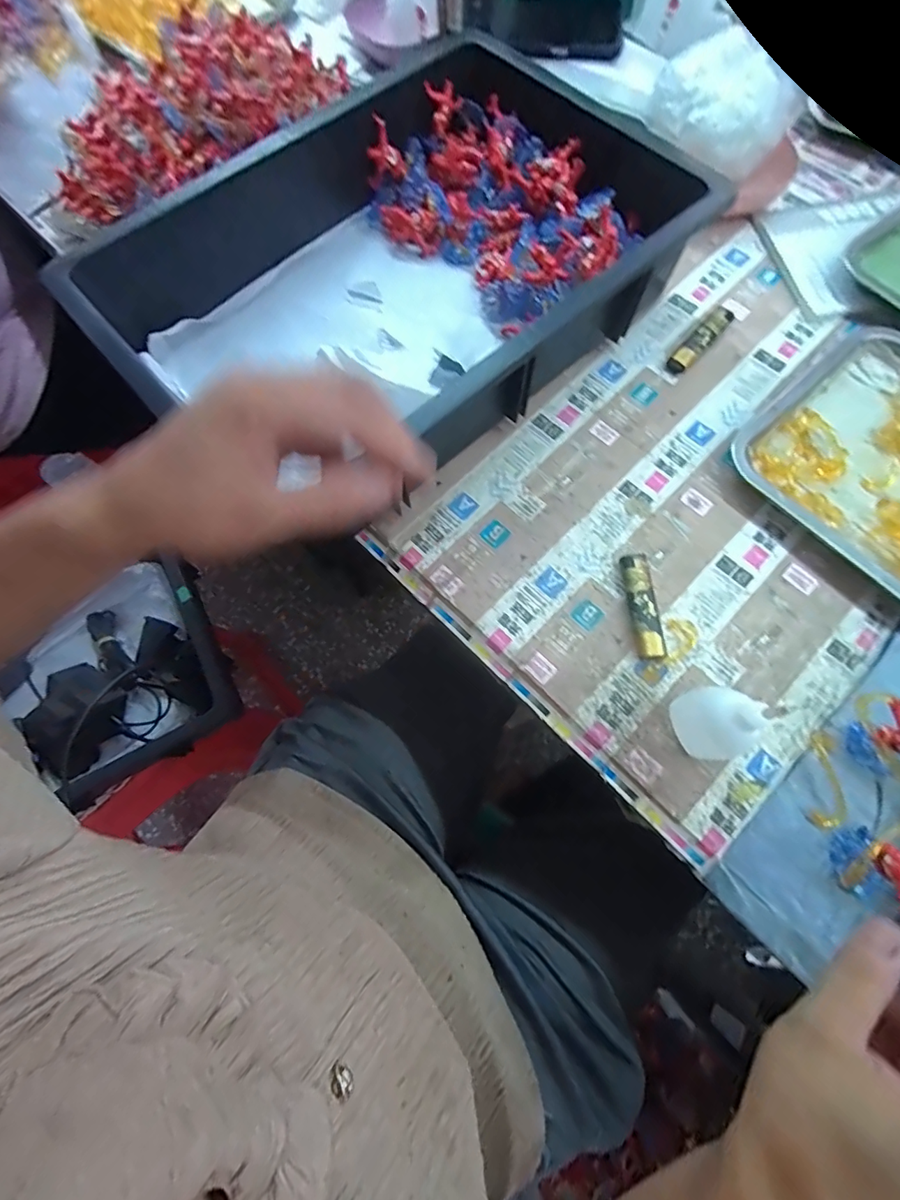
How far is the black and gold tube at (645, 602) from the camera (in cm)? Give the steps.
Edges: (631, 555), (656, 662)
Real size: about 8.2 cm
Apparent size = sqrt((656 - 631)^2 + (662 - 555)^2) = 110 px
Focal length: about 480 px
Distance from the camera = focal length * real size / apparent size = 480 * 8.2 / 110 = 35.8 cm
